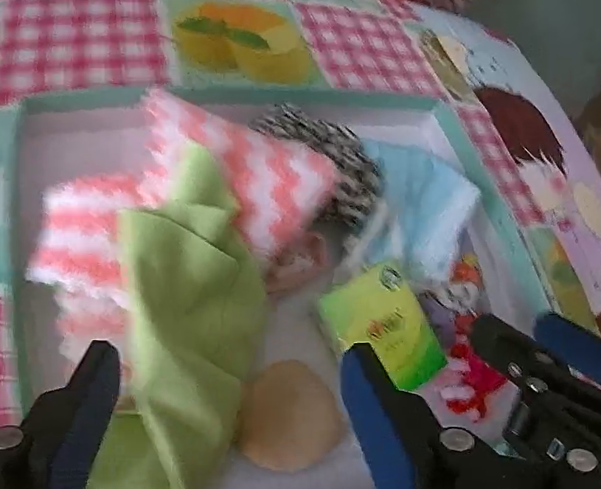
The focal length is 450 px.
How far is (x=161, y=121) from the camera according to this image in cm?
17.0

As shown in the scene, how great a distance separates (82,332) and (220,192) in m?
0.075

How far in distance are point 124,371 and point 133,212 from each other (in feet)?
0.202

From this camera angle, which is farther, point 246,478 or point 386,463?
point 246,478

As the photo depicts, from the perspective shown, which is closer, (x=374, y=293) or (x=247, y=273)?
(x=247, y=273)

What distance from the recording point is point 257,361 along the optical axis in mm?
206

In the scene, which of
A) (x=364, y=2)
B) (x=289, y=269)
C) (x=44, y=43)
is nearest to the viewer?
(x=289, y=269)

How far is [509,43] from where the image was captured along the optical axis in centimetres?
52.5

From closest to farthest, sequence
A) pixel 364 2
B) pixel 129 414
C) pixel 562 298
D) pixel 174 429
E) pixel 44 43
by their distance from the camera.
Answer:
pixel 174 429 < pixel 129 414 < pixel 44 43 < pixel 562 298 < pixel 364 2

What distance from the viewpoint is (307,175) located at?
175 mm

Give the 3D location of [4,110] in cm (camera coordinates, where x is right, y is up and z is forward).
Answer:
(-17.6, 8.2, 22.2)

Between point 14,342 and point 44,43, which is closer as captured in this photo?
point 14,342

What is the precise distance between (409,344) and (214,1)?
11.89 inches

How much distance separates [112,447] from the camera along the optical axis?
0.157 metres

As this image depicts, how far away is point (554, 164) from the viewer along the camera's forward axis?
39.8 cm

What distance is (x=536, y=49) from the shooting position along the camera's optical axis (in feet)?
3.596

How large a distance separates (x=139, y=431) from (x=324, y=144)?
0.587 feet

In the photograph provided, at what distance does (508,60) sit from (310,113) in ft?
1.100

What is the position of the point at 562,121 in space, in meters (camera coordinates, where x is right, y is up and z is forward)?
(0.313, 0.137, 0.455)

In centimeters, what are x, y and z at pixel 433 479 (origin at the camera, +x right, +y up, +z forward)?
(2.6, -4.3, 7.4)

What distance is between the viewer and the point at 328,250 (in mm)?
245

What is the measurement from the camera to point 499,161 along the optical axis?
369 millimetres

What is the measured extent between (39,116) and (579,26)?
4.641ft
